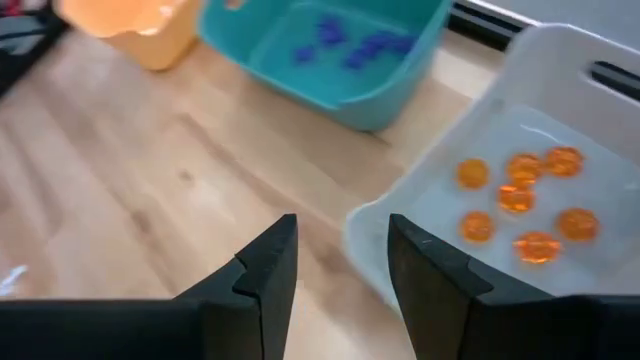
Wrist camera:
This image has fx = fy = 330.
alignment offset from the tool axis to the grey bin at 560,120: right: 16.9 cm, up: 1.2 cm
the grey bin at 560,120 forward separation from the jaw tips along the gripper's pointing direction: 14.3 cm
